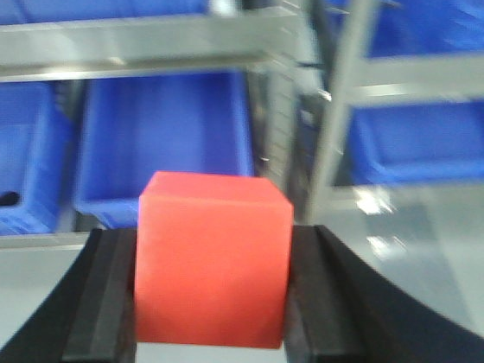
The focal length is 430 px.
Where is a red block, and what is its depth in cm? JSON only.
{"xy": [213, 248], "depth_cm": 9.5}
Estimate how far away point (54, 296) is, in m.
0.09
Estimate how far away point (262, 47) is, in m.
0.62
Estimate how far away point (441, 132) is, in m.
1.09
